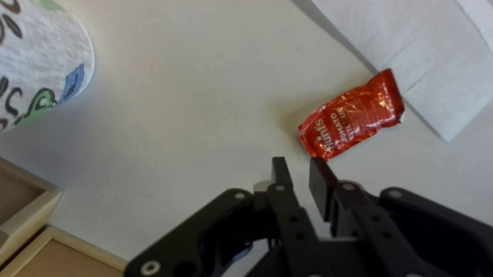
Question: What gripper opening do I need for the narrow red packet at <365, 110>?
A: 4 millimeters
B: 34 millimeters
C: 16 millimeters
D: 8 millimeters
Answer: B

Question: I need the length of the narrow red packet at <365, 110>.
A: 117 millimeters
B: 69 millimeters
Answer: B

